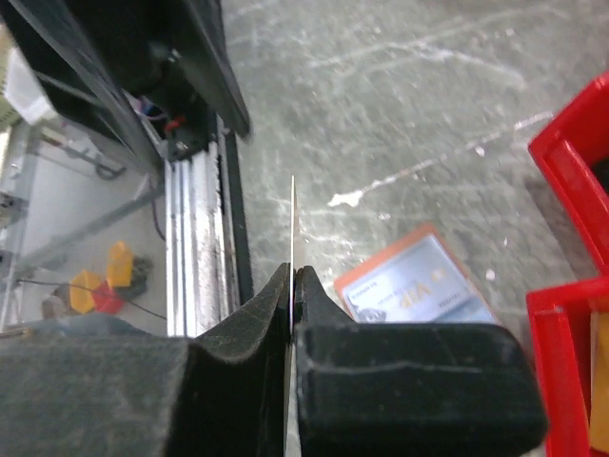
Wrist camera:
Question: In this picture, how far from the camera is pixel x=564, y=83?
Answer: around 319 mm

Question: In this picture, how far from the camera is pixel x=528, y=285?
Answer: around 283 mm

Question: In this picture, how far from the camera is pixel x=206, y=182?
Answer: around 487 mm

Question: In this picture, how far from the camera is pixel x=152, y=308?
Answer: around 461 mm

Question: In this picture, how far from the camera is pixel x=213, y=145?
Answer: around 505 mm

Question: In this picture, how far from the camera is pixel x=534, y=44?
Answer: around 343 mm

